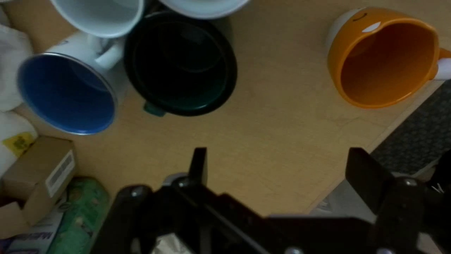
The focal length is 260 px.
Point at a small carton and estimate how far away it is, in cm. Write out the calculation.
Pixel: (36, 178)
Edges: (11, 166), (53, 206)
Size in the image = √((53 - 11)² + (206 - 166)²) = 58 px
True size ≈ 8.5 cm
Depth = focal length × true size / size in the image = 260 × 8.5 / 58 = 38.1 cm
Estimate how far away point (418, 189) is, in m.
0.11
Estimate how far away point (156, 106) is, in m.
0.26
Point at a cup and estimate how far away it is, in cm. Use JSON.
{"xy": [385, 53], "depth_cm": 27.6}
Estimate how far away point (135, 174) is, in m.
0.46
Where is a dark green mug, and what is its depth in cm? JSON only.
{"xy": [180, 60], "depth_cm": 31.6}
